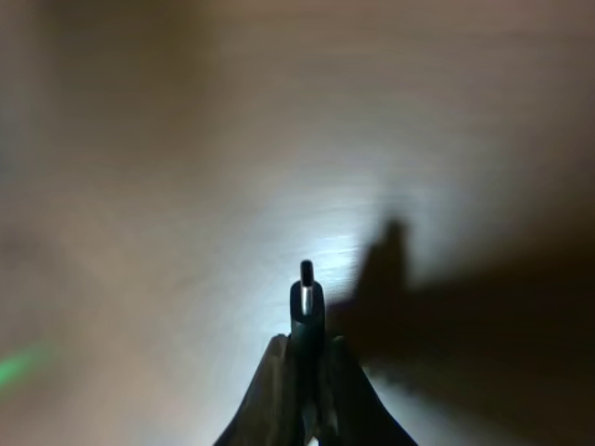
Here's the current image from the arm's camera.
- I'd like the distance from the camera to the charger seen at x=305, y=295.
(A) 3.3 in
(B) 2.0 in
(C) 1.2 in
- A
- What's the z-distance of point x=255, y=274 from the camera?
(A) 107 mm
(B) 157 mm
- A
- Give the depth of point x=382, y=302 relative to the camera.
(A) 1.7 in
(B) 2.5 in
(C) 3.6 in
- C
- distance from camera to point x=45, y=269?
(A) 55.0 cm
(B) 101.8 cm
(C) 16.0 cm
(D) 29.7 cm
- C
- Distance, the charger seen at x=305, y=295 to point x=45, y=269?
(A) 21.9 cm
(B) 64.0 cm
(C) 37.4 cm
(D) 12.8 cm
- D
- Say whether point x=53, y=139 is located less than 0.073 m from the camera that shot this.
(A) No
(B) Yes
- A
